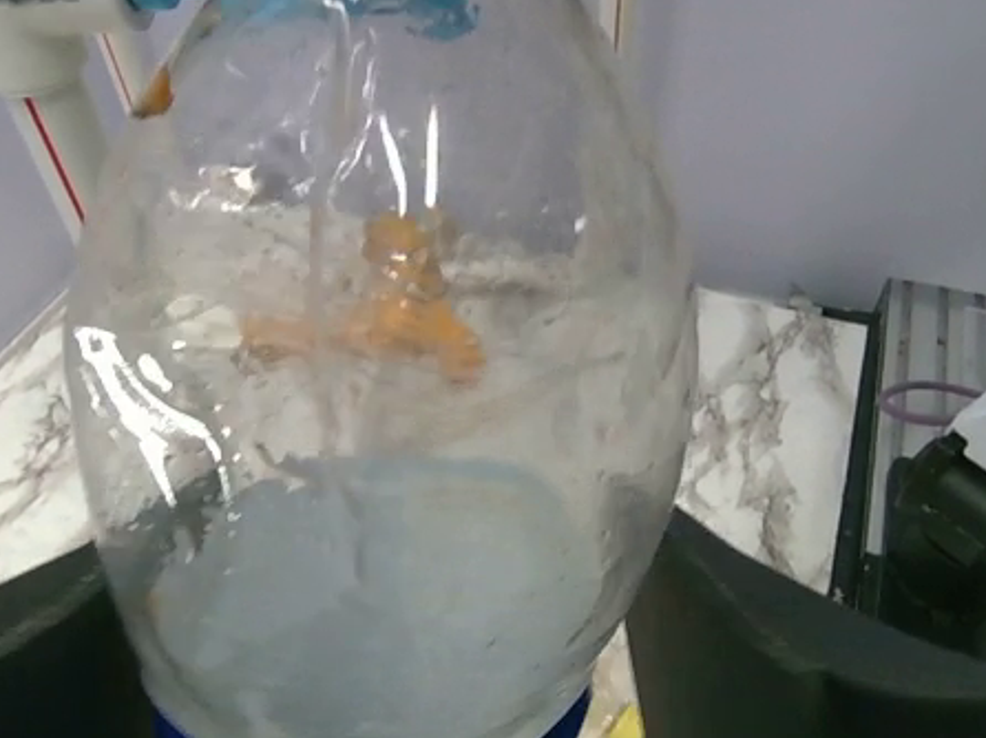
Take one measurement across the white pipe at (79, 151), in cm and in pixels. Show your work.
Real size ≈ 2.2 cm
Edge pixels: (40, 171), (104, 140)
Apparent size = √((104 - 40)² + (171 - 140)²) = 71 px
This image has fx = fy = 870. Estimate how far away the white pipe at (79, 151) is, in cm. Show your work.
Depth = focal length × real size / apparent size = 870 × 2.2 / 71 = 27.0 cm
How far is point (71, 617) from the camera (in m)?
0.084
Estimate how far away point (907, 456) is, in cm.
64.3
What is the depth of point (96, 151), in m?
0.284
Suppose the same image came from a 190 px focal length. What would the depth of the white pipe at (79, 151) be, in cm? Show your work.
Depth = focal length × real size / apparent size = 190 × 2.2 / 71 = 5.9 cm
